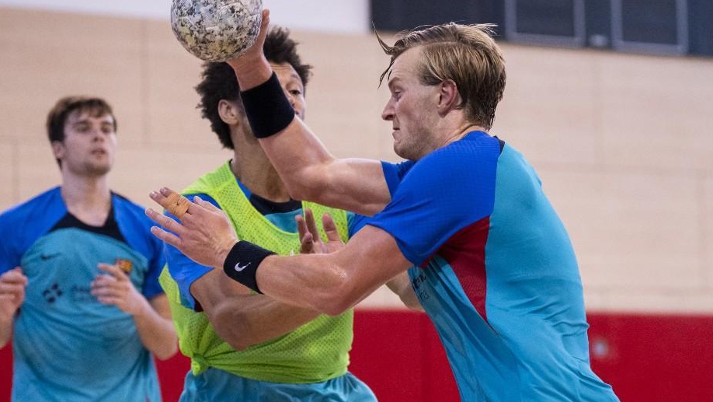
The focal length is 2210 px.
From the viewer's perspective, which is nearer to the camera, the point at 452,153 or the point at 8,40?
the point at 452,153

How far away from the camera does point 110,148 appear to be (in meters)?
9.85

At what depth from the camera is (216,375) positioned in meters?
6.47

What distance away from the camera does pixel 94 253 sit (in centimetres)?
940

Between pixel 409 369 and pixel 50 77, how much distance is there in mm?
4397

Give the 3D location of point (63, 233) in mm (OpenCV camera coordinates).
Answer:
(-1252, 139, 9450)

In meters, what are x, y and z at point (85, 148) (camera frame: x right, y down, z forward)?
(-1.19, -0.23, 9.76)

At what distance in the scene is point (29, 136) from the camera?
14905mm

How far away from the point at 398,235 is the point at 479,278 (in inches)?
8.1

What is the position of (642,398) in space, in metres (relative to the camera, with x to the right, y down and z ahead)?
(1.61, 1.11, 12.45)

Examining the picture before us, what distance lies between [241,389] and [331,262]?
1.52m

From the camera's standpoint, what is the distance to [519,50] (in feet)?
56.9

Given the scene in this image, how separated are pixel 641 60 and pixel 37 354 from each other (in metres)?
9.85

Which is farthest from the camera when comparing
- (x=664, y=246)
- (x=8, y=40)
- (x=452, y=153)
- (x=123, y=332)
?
(x=664, y=246)

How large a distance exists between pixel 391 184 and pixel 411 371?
230 inches

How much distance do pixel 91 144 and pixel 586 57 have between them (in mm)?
8585

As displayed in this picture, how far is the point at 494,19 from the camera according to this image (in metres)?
16.4

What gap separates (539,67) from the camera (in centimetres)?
1757

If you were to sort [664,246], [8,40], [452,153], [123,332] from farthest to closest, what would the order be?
[664,246], [8,40], [123,332], [452,153]

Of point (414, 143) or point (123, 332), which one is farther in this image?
point (123, 332)

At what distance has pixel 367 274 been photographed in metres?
4.86

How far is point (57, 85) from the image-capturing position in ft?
49.5

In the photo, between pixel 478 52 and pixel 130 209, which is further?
pixel 130 209
